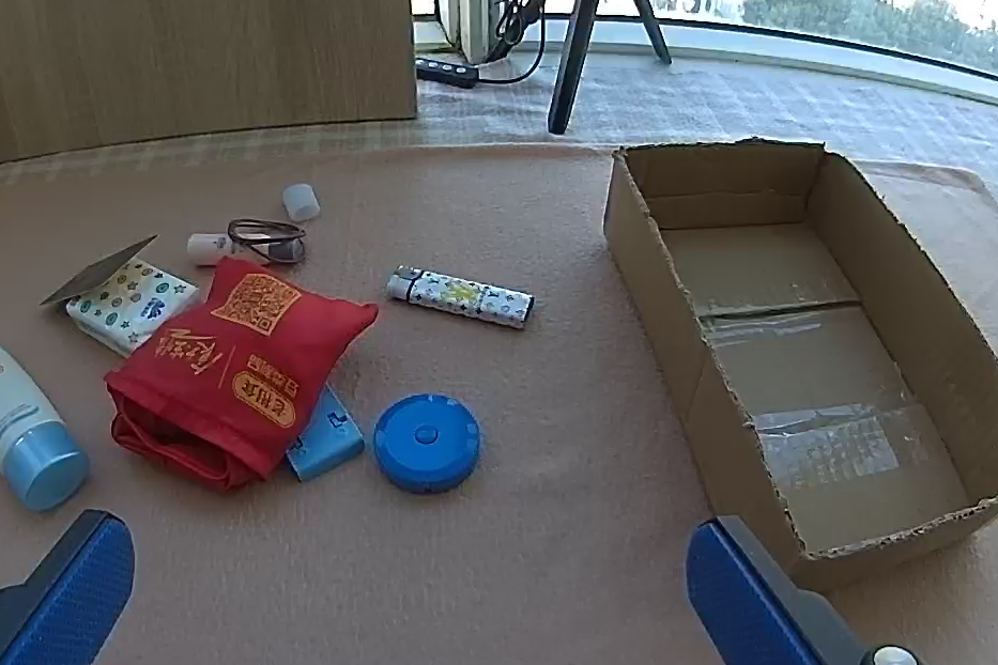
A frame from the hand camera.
Of the two upright gridlines in a rule-of-thirds overlay, which one, right or left, is closer to the blue cap near <43, 466>?
left
Reading the picture as a north-up map, is the blue cap near <43, 466> further south than the patterned tissue pack?
yes
Once the photo is flipped top to bottom, which side of the frame holds the open cardboard box near <823, 335>, right or left?
right
To hold on to the patterned tissue pack for as long as possible while panning, which way should the camera go, right or left?
left
